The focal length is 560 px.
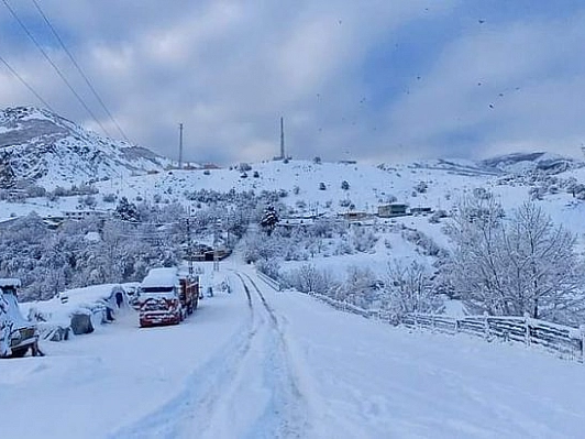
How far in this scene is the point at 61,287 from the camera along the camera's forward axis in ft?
168

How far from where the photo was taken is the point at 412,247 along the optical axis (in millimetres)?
75029

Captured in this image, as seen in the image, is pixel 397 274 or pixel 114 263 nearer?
pixel 397 274

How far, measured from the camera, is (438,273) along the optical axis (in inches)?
1628

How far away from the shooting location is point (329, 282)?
62904 millimetres

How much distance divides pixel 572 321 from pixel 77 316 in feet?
72.0

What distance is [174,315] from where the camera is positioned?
23473 millimetres

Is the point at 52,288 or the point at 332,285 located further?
the point at 332,285

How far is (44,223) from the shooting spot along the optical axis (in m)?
73.4

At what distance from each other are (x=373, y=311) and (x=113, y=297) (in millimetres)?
14342

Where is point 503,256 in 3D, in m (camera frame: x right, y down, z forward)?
(10.41, 1.85, 28.53)

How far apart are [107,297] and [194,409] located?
19.2 metres

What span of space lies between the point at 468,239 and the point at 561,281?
5054mm

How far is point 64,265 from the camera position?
57.1 meters

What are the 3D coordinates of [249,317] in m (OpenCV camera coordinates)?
(-1.97, 4.41, 25.13)

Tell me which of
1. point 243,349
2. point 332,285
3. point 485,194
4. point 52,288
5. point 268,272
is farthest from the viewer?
point 268,272

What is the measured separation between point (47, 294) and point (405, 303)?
1224 inches

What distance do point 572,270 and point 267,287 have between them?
28.2 metres

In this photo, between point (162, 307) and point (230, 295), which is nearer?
point (162, 307)

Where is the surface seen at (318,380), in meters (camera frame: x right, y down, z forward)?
(0.47, 2.96, 10.36)

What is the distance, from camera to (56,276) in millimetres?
52302

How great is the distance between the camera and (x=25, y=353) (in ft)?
42.1

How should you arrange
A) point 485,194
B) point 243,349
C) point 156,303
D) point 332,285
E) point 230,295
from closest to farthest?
point 243,349
point 156,303
point 485,194
point 230,295
point 332,285
